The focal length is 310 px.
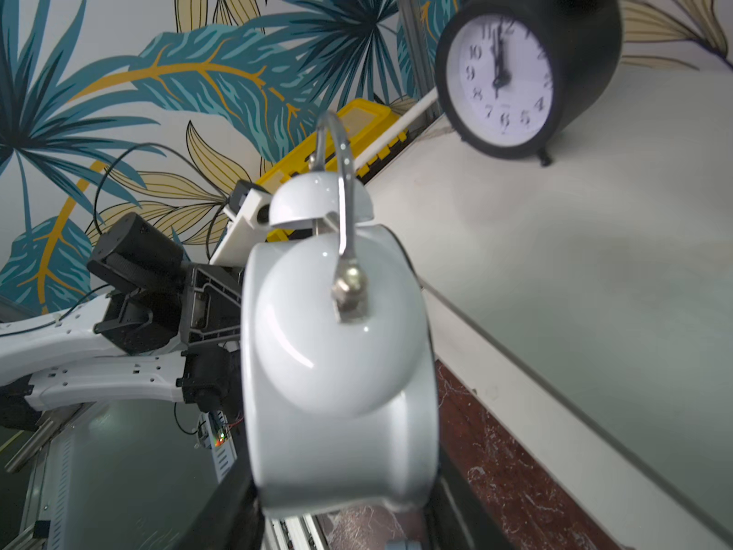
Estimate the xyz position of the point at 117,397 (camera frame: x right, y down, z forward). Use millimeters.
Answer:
(-382, 174, 441)

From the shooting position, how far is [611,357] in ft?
0.454

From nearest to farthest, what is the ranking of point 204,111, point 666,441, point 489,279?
point 666,441, point 489,279, point 204,111

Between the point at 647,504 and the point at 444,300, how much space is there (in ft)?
0.695

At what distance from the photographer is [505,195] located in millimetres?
202

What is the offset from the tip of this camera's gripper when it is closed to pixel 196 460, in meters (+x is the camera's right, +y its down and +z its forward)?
(-0.309, 0.271, 0.455)

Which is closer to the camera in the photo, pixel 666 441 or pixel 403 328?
pixel 403 328

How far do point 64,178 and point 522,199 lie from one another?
2.325 ft

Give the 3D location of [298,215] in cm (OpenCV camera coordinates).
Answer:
(-2.0, -1.6, 8.7)

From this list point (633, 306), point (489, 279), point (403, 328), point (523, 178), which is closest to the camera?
point (403, 328)

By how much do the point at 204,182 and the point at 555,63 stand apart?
661mm

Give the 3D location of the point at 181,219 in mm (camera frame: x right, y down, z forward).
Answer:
(-410, -114, 646)

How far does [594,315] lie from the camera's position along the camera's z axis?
0.149 m

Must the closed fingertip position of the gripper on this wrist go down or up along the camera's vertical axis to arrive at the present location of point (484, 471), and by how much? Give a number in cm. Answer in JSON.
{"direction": "down", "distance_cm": 18.4}

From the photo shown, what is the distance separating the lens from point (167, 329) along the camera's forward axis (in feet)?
1.131

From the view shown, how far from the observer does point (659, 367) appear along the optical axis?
0.431 ft

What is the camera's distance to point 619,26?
156mm

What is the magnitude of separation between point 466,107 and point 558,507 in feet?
1.353

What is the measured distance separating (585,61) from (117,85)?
2.131ft

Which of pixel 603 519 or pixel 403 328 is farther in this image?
pixel 603 519

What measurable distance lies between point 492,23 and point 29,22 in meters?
0.629

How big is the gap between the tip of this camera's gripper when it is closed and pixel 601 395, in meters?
0.108

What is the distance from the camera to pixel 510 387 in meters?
0.303

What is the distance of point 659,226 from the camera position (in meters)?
0.159

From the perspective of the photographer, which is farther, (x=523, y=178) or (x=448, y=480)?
(x=523, y=178)

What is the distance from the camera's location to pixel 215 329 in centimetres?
25.9

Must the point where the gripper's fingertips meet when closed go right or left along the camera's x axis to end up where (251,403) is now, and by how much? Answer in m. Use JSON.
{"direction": "left", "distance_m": 0.018}
